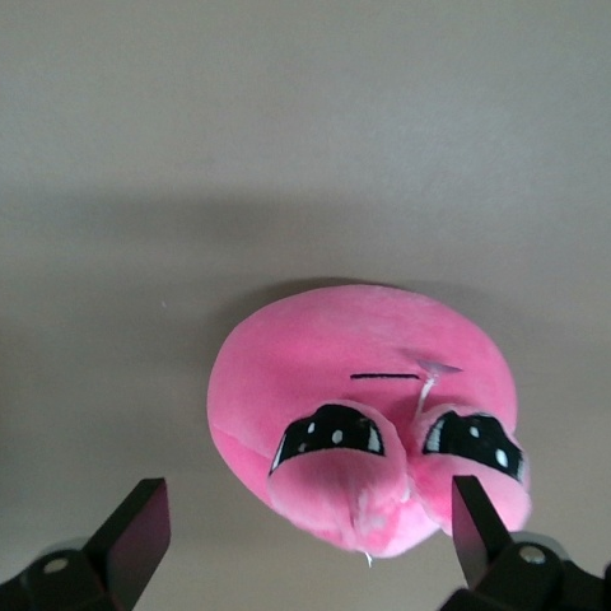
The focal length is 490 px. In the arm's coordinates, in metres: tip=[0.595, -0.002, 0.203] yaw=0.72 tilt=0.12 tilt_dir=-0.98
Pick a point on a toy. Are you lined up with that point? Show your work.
Toy: at (355, 395)
Going straight down, the gripper lands at: (316, 431)
Gap right in the image ~ 0.017 m
Gap up in the image ~ 0.001 m
Image right, in the arm's axes = (cos(yaw), sin(yaw)) = (cos(0.72), sin(0.72)) = (0.752, 0.659)
Image up, in the arm's axes = (-sin(yaw), cos(yaw)) = (-0.659, 0.752)
Move = gap right * image right + gap up * image up = 0.017 * (0.752, 0.659) + 0.001 * (-0.659, 0.752) = (0.012, 0.012) m
Goal = tip + move = (0.595, -0.002) + (0.012, 0.012) = (0.607, 0.010) m
Length of the move = sqrt(0.012**2 + 0.012**2) = 0.017 m
Lined up (within 0.02 m)? 0.017 < 0.02, so yes
